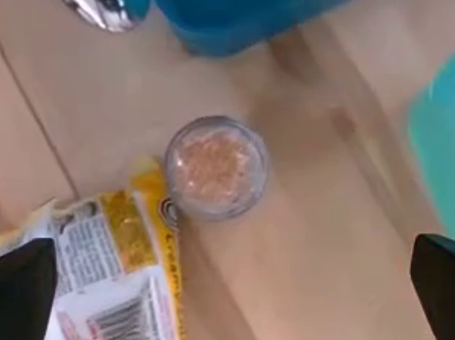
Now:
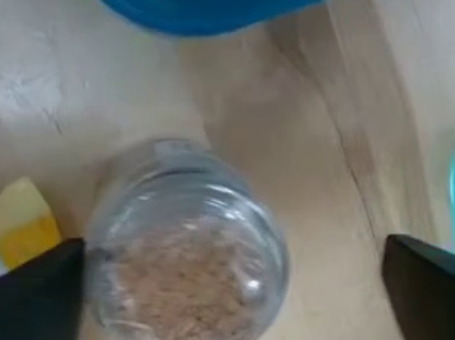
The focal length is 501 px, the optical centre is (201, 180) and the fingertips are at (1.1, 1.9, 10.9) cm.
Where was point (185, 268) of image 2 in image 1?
[211, 153]
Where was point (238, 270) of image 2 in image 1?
[238, 154]
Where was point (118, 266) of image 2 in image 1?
[180, 152]
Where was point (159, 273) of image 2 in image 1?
[198, 156]
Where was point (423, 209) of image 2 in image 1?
[399, 163]
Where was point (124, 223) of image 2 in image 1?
[183, 136]
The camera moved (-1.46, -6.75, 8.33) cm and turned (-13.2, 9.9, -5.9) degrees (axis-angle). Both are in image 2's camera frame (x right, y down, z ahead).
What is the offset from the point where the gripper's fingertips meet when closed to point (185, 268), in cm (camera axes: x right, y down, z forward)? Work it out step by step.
Same point in image 1: (211, 153)
Lens distortion: small
Without the rotation = (211, 153) rotated by (13.2, -9.9, 5.9) degrees = (131, 29)
Parallax in y = 29 - 268 = -239 px
Pixels from centre = 29 - 180 = -151 px
Depth = (focal length × move down - pixels from centre × move ahead) / parallax = (501 × (-6.75) - (-151) × 8.33) / (-239) = (-3381.75 - (-1257.83)) / (-239) = -2123.92 / (-239) = 8.9 cm
Right of the camera = (x - centre x) × depth / focal length = (185 - 201) × 8.9 / 501 = -0.3 cm
Down from the camera = (y - centre y) × depth / focal length = (268 - 180) × 8.9 / 501 = 1.6 cm
Offset = (right, down, depth) - fingertips = (-0.3, 1.6, 8.9) - (1.1, 1.9, 10.9) = (-1.4, -0.3, -2.0) cm
Would the fingertips close on that exact spot? yes
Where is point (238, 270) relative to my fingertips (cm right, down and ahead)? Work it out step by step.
Same point in image 1: (238, 154)
Lens distortion: small
Without the rotation = (238, 154) rotated by (13.2, -9.9, 5.9) degrees = (159, 34)
Parallax in y = 34 - 270 = -236 px
Pixels from centre = 34 - 180 = -146 px
Depth = (focal length × move down - pixels from centre × move ahead) / parallax = (501 × (-6.75) - (-146) × 8.33) / (-236) = (-3381.75 - (-1216.18)) / (-236) = -2165.57 / (-236) = 9.2 cm
Right of the camera = (x - centre x) × depth / focal length = (238 - 201) × 9.2 / 501 = 0.7 cm
Down from the camera = (y - centre y) × depth / focal length = (270 - 180) × 9.2 / 501 = 1.7 cm
Offset = (right, down, depth) - fingertips = (0.7, 1.7, 9.2) - (1.1, 1.9, 10.9) = (-0.4, -0.2, -1.7) cm
Would the fingertips close on that exact spot? yes
